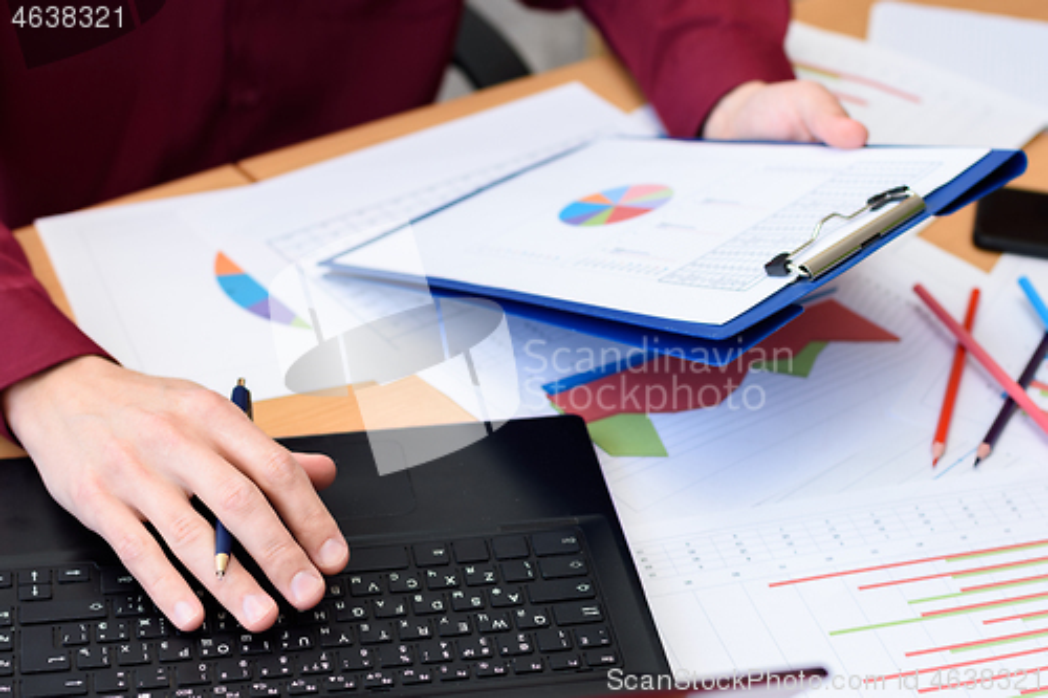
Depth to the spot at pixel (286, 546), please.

64.2 cm.

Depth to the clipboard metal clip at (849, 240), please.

70.3 cm.

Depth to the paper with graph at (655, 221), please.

79.7 cm.

